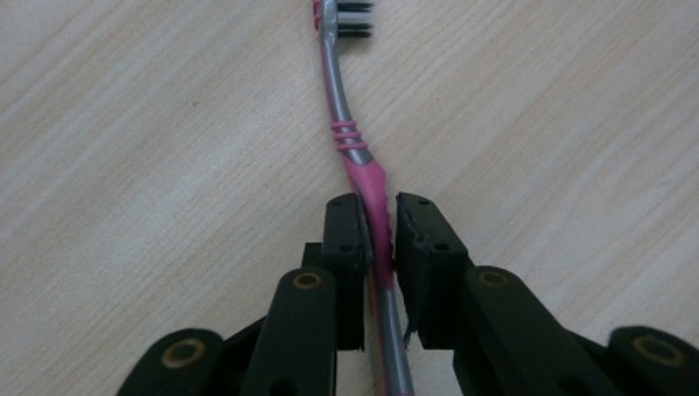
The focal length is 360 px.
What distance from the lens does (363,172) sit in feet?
0.306

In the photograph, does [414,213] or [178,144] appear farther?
[178,144]

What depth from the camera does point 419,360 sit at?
0.118 meters

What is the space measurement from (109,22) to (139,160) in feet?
0.149

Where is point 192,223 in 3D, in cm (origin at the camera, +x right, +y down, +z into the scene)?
(-5.0, 0.8, 11.4)

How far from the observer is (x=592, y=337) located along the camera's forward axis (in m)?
0.121

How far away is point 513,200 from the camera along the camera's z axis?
12.0cm

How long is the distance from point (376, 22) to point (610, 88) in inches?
3.30

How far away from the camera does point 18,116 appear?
0.365 ft

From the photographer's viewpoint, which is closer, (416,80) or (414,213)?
(414,213)

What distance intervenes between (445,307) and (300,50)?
0.090 metres

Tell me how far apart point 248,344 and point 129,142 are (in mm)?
84

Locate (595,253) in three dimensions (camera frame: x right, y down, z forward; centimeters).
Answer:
(8.4, 1.9, 12.1)

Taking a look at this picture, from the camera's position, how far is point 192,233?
114 mm

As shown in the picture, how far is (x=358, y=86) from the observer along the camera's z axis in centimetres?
11.8

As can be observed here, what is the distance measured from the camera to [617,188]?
122mm

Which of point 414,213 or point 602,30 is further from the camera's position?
point 602,30

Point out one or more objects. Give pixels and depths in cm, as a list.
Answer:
- toothbrush (355, 155): 9.4 cm
